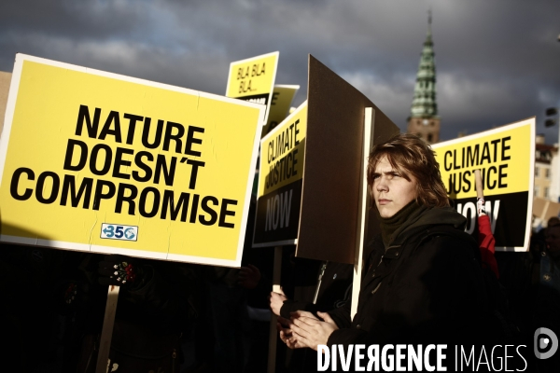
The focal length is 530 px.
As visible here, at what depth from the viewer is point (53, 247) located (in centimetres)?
261

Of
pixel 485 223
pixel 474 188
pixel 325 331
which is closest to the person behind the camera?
pixel 325 331

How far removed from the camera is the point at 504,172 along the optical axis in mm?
4242

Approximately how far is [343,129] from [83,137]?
137 cm

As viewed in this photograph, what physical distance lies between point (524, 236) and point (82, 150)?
3.15m

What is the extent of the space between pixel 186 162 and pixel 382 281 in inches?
50.9

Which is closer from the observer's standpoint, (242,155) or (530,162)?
(242,155)

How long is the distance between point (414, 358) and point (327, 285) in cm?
164

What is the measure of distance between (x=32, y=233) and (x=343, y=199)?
1.59 meters

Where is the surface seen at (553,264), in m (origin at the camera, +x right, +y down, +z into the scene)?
(2.53, 0.72, 4.95)

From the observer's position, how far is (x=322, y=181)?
2822 millimetres

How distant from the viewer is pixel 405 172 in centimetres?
246

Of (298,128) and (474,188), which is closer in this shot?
(298,128)

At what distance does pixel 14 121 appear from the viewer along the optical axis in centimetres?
261

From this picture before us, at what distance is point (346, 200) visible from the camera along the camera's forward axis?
9.73 feet

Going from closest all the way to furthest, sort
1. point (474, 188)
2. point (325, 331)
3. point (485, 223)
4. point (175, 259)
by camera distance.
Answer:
point (325, 331) → point (175, 259) → point (485, 223) → point (474, 188)

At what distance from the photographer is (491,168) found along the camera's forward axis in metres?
4.33

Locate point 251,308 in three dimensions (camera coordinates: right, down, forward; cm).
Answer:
(-30, 128, 563)

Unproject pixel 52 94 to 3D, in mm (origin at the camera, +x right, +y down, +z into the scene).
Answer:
(-1144, -463, 2691)

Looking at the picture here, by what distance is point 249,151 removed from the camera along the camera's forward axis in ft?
10.1

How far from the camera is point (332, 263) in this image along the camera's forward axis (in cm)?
362

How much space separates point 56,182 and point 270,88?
495cm

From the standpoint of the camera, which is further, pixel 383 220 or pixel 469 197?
pixel 469 197
